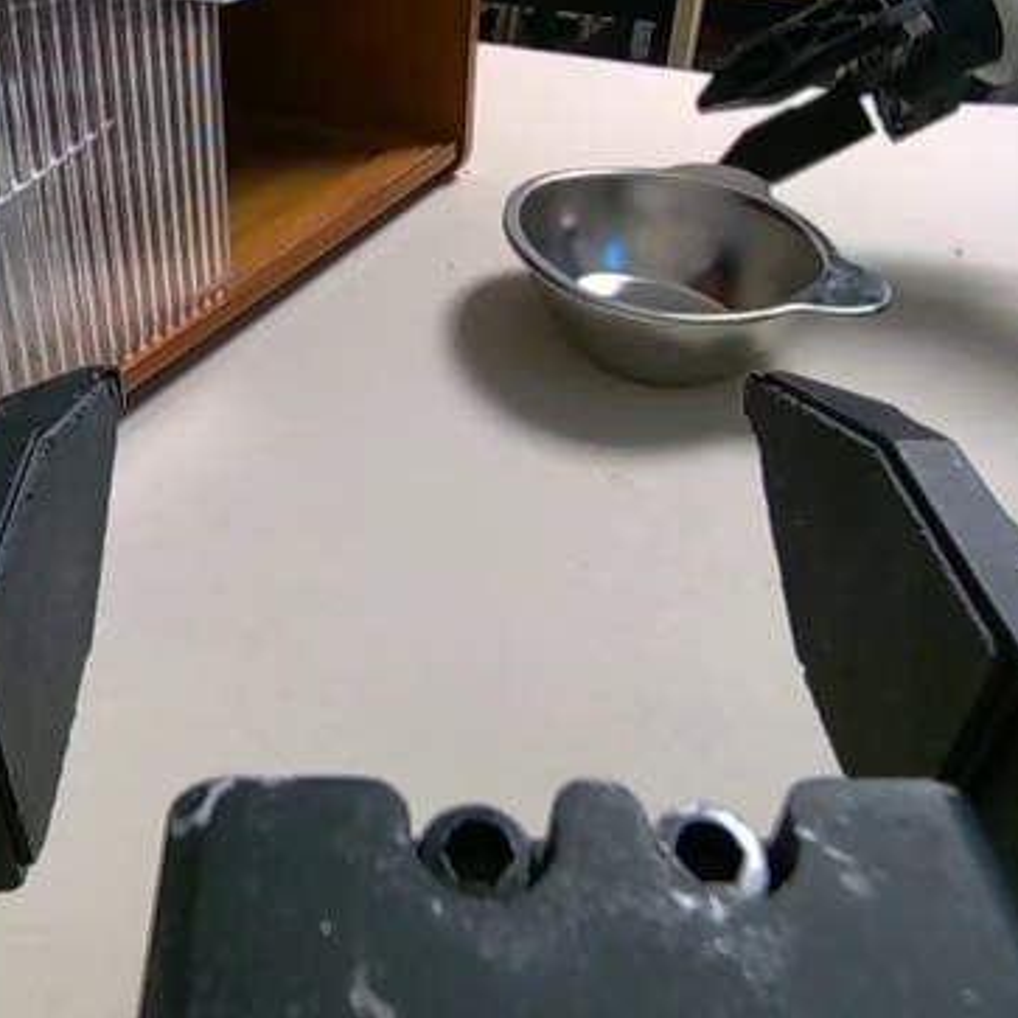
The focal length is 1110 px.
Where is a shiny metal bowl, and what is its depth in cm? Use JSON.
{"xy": [674, 276], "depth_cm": 45.5}
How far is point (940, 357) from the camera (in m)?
0.411
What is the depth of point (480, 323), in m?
0.434
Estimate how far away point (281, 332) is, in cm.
42.5
